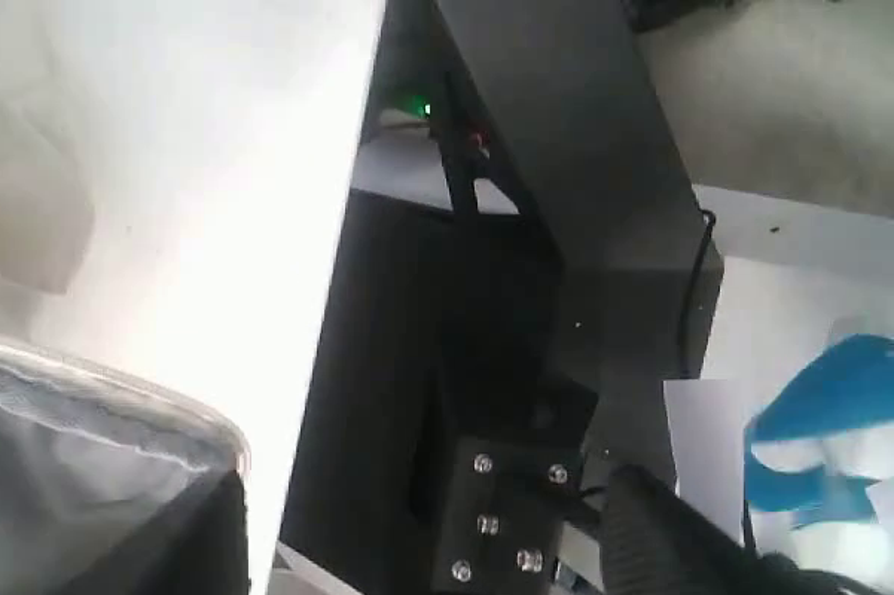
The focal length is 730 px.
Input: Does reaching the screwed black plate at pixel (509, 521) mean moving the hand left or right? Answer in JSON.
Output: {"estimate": "right"}
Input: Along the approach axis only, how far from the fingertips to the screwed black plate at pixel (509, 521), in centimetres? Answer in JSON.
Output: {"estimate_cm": 17.6}
